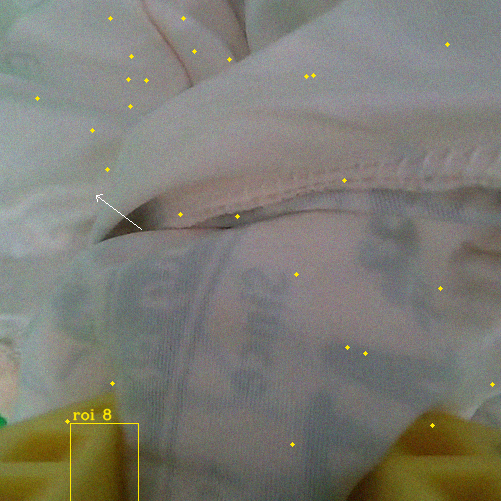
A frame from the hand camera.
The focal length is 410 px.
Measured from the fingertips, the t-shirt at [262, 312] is 3.5 centimeters away.
